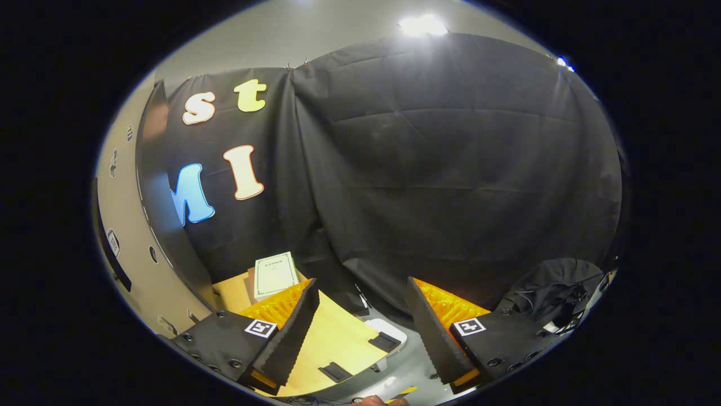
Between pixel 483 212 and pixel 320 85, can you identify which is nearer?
pixel 483 212

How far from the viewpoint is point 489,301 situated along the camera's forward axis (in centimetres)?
61.9

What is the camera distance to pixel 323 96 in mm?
748

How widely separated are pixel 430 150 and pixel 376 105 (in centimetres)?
31.6

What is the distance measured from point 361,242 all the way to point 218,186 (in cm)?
80.2

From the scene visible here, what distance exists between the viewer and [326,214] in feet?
3.006

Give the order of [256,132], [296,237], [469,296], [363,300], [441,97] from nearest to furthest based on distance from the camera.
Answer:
[441,97] → [469,296] → [256,132] → [296,237] → [363,300]

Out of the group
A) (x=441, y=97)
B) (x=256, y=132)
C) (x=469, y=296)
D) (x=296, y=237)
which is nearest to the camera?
(x=441, y=97)

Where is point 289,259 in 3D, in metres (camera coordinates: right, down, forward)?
(-0.286, 0.234, 0.656)

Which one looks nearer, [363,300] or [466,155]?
[466,155]

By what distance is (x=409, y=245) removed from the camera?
770mm

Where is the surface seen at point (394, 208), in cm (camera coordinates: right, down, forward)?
(14.0, 0.7, 76.1)

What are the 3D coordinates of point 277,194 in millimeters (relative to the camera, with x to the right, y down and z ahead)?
(-472, -81, 936)

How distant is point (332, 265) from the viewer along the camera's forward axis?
3.592 feet

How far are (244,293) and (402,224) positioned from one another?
78.3 centimetres

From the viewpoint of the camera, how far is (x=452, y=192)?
61.4 centimetres

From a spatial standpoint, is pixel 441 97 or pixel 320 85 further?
pixel 320 85

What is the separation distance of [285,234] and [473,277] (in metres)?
1.030

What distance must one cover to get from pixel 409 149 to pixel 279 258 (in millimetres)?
721

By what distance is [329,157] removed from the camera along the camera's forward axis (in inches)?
33.22

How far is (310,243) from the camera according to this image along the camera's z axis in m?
1.047

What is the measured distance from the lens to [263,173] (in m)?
0.862

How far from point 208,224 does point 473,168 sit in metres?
1.172
